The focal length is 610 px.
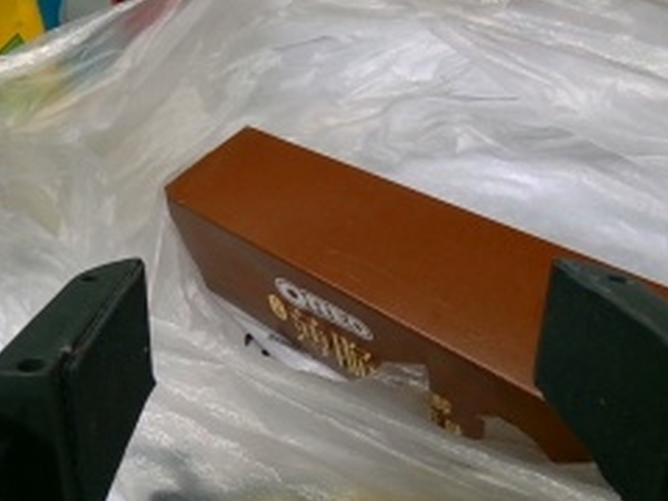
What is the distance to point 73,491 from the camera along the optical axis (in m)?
0.07

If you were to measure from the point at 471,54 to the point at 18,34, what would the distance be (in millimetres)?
189

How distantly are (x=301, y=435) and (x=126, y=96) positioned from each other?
0.14 metres

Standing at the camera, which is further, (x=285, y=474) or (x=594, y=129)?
(x=594, y=129)

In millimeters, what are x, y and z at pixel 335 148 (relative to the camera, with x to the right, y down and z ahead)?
(0, -48, 288)

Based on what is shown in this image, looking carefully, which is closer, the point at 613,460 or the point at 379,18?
the point at 613,460

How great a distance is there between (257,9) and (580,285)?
7.63 inches

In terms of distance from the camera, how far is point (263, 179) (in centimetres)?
21.7

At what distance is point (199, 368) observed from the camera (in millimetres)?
161

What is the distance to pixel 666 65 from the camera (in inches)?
8.35

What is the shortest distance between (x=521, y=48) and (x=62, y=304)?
20.8 centimetres

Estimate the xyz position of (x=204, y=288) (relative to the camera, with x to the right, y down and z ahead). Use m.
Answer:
(-0.050, 0.015, 0.230)

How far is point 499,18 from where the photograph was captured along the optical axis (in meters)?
0.23

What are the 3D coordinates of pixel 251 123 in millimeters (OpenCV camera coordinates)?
(-35, -53, 256)

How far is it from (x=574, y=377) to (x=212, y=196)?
0.15 meters

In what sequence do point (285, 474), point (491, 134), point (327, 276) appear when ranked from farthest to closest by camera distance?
point (491, 134) > point (327, 276) > point (285, 474)

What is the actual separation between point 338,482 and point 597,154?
0.666 ft

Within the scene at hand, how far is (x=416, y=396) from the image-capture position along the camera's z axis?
16.9 centimetres

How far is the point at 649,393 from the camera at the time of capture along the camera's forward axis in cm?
7.9

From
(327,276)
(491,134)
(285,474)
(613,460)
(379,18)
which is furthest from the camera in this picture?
(491,134)

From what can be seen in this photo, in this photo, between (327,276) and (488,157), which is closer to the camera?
(327,276)

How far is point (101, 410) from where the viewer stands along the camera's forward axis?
77 millimetres

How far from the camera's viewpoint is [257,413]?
0.508 ft
